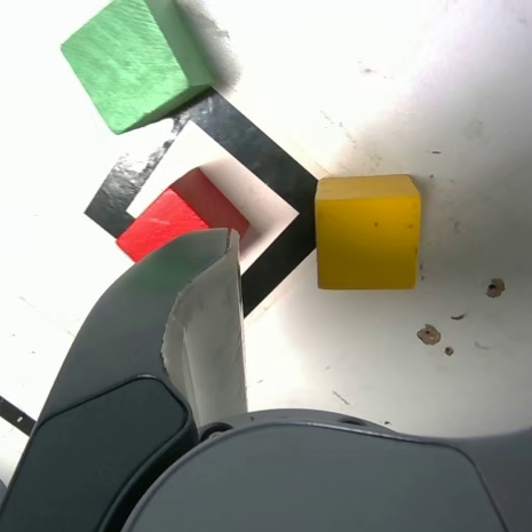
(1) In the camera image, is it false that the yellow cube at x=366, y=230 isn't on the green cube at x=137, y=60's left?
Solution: No
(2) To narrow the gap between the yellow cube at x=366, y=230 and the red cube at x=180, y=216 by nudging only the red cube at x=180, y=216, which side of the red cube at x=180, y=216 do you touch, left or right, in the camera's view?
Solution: Left
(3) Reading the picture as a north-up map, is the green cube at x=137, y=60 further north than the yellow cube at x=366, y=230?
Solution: Yes
